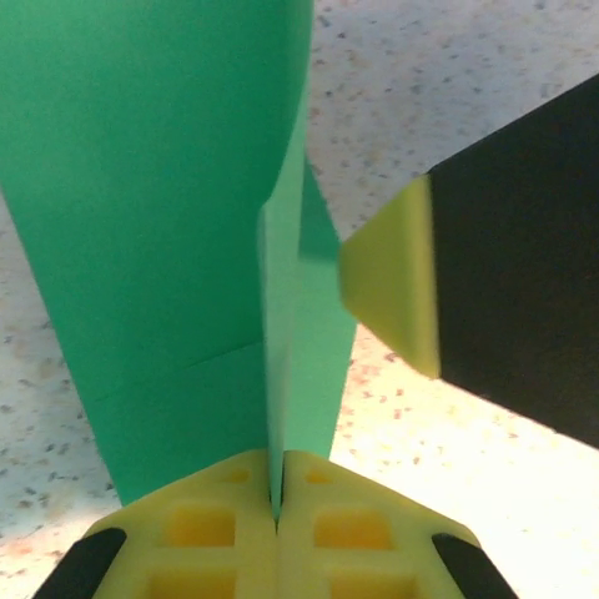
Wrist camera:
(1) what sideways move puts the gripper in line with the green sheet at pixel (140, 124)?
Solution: left 3.9 centimetres
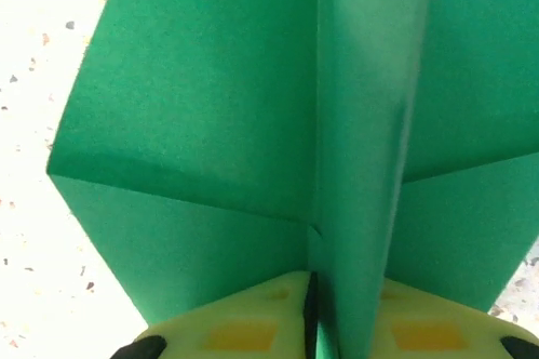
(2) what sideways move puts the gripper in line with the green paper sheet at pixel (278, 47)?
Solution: left 1.0 centimetres
